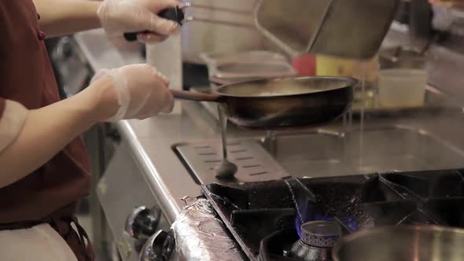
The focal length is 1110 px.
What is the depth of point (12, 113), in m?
1.791
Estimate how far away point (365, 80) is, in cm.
266.0
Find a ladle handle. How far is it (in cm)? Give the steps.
Location: (163, 14)
Edges: (124, 38), (182, 10)
Size in pixels = sqrt((182 - 124)^2 + (38 - 10)^2) = 64 px
Real size: about 12.7 cm
Depth = focal length * real size / size in pixels = 1110 * 12.7 / 64 = 220.3 cm
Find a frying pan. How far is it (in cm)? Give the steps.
Location: (281, 101)
Edges: (175, 97), (351, 98)
Size in pixels = sqrt((351 - 175)^2 + (98 - 97)^2) = 176 px
Real size: about 33.0 cm
Depth = focal length * real size / size in pixels = 1110 * 33.0 / 176 = 208.1 cm
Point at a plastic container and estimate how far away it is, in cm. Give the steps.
Location: (402, 87)
Edges: (378, 90), (426, 84)
Size in pixels = sqrt((426 - 378)^2 + (90 - 84)^2) = 48 px
Real size: about 11.2 cm
Depth = focal length * real size / size in pixels = 1110 * 11.2 / 48 = 259.0 cm
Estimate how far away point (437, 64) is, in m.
2.772
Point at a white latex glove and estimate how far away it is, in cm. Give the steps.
Location: (138, 91)
Edges: (95, 75), (173, 105)
Size in pixels = sqrt((173 - 95)^2 + (105 - 75)^2) = 84 px
Real size: about 14.4 cm
Depth = focal length * real size / size in pixels = 1110 * 14.4 / 84 = 190.3 cm
